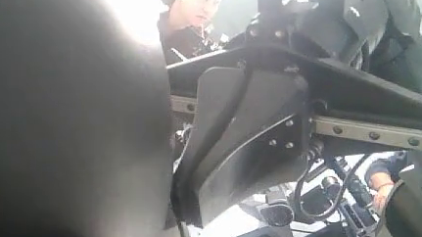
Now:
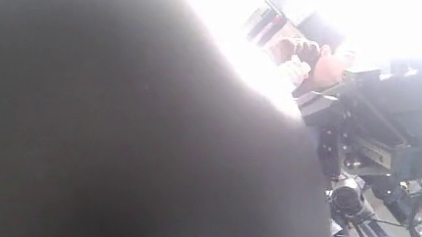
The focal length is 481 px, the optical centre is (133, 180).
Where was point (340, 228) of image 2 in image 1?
hidden
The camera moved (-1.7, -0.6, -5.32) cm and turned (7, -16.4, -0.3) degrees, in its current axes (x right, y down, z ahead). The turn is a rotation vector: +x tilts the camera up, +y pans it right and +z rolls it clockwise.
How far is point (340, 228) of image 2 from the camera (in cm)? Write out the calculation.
Same point in image 1: hidden, so can't triangulate
Depth ≈ 110.5 cm
